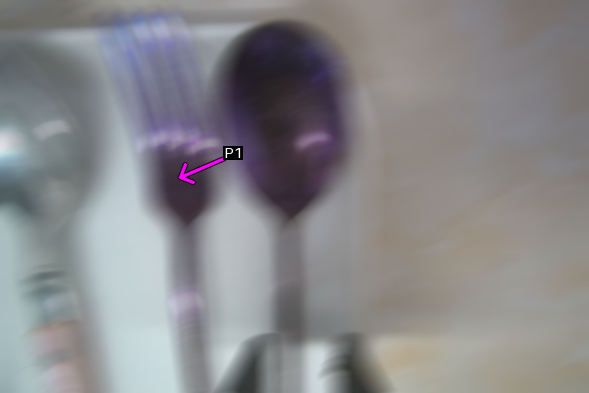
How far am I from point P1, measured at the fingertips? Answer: About 73 millimeters straight-line.
